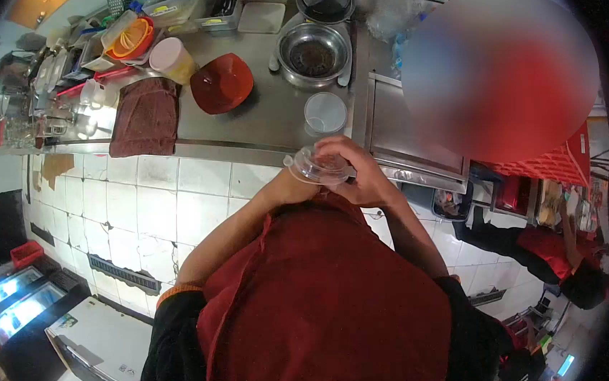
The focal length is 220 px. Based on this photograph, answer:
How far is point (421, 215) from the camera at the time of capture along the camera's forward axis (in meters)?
1.580

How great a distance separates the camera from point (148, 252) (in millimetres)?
1413

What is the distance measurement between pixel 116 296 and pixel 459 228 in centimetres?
323.0

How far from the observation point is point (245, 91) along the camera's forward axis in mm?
534

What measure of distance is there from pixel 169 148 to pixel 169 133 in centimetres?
5.4

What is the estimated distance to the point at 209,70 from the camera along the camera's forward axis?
0.519 m

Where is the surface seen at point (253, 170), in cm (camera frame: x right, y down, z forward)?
(-33.7, -13.2, 144.0)

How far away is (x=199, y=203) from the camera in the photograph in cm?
143.4

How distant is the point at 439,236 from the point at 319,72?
1.640m

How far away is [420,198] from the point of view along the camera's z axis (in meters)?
1.526

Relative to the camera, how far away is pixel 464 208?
1.147 meters

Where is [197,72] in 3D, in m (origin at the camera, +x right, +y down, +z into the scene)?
(-0.297, -0.344, 0.517)

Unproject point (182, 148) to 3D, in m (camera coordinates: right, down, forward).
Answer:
(-0.355, -0.126, 0.571)

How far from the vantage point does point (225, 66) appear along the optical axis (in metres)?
0.520

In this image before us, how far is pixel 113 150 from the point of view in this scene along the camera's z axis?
541mm

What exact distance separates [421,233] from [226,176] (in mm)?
1293

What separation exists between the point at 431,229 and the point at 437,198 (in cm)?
63.3

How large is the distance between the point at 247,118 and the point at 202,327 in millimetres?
572
